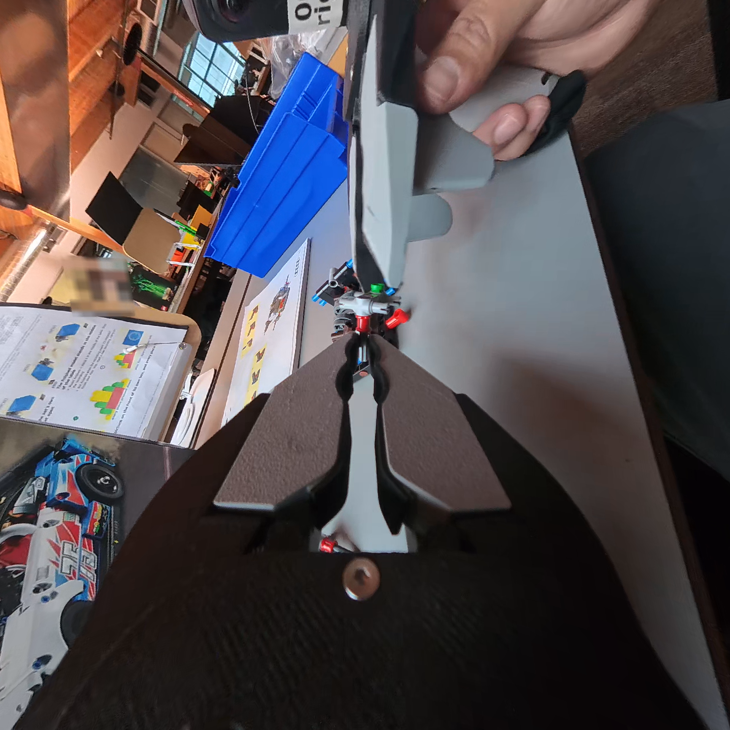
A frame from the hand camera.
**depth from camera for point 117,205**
5.3 feet

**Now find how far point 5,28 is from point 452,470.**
18.8 feet

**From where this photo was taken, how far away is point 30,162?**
13.6 feet

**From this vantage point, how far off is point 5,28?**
10.0 feet

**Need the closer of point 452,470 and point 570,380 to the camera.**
Point 452,470

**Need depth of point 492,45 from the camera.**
0.4 feet

